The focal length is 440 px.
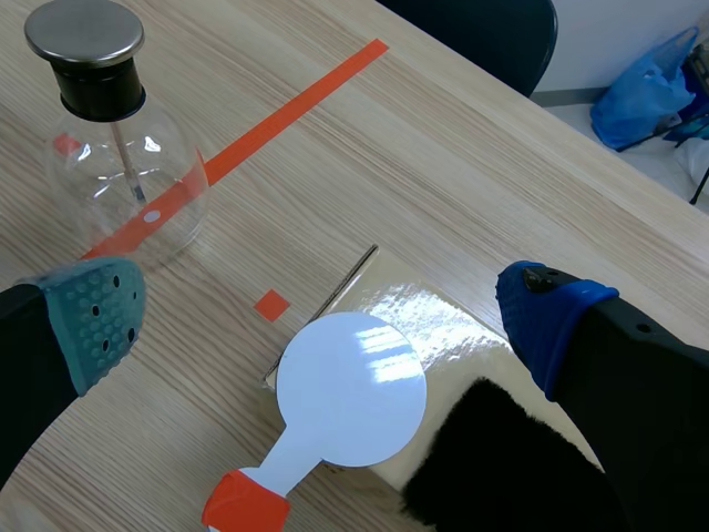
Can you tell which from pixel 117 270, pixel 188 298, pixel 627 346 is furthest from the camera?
pixel 188 298

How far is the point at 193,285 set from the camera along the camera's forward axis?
31.2 cm

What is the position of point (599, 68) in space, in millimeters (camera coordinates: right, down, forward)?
(852, -697, 1526)

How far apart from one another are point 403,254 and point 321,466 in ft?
0.570

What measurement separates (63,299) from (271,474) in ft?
0.402

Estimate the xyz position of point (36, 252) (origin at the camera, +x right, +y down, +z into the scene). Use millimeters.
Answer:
(-227, -8, 298)

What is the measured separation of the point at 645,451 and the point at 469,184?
0.367 m

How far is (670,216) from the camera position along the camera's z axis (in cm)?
46.1

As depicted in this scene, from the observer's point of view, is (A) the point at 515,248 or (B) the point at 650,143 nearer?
(A) the point at 515,248

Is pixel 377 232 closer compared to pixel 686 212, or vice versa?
pixel 377 232

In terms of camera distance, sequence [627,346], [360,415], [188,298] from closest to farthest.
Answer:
[627,346] < [360,415] < [188,298]

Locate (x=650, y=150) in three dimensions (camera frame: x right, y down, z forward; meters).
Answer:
(1.151, -0.450, 1.698)

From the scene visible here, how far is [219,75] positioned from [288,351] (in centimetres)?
32.5

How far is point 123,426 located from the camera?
261 mm

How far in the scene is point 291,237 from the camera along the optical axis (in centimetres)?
34.7

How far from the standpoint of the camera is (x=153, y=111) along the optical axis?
24.9cm

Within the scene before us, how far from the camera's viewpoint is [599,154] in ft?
1.591

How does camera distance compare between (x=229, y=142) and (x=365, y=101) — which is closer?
(x=229, y=142)

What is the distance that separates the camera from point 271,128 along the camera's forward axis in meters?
0.397

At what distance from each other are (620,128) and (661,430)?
1.858 meters

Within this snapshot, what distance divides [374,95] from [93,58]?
30.0 cm

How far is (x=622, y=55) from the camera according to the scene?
1.505 metres

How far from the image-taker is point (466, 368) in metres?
0.213
